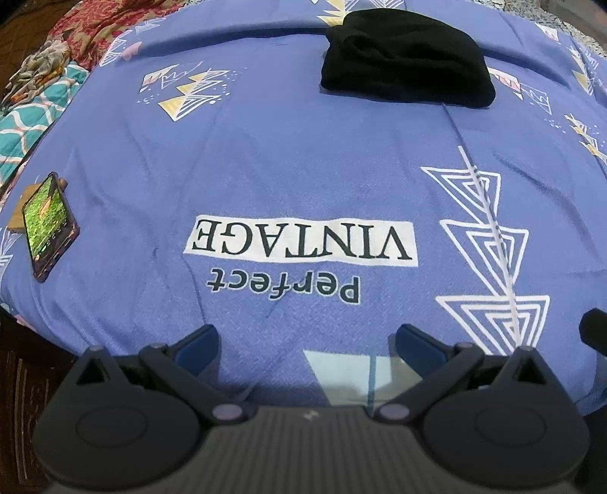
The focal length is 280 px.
Is it pixel 390,79 or pixel 529,165 that's closer to the camera? Use a full sentence.
Answer: Of pixel 390,79 and pixel 529,165, the one in front from the camera's view is pixel 529,165.
Pixel 147,361 or the blue bedsheet at 288,160: which one is farther away from the camera? Use a full sentence.
Answer: Between pixel 147,361 and the blue bedsheet at 288,160, the one lying at greater depth is the blue bedsheet at 288,160.
How far away from the viewer does the black pants at 408,64 sit in millimeters? A rough figure will do. Use a full sentence.
Answer: The distance from the camera to the black pants at 408,64 comes out to 230 mm.
how far apart the blue bedsheet at 288,160 and pixel 230,206
Give it in millimeters. A rough figure will do. Use a full sentence.
Answer: As the crow flies, the blue bedsheet at 288,160 to pixel 230,206 is 63 mm.
